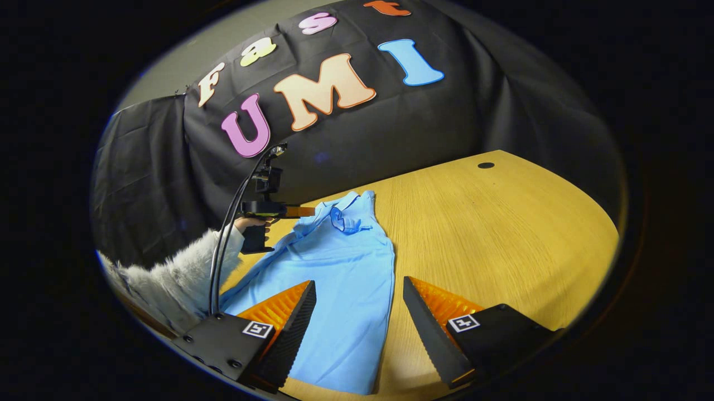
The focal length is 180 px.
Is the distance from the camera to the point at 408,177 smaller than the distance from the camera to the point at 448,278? No
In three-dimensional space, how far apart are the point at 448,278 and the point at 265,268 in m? About 0.381 meters
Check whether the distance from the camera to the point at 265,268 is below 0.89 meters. Yes
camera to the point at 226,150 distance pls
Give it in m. About 0.670 meters
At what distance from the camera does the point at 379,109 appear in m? About 0.551 meters
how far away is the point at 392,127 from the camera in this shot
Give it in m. About 0.575 meters
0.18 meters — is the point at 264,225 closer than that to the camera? No
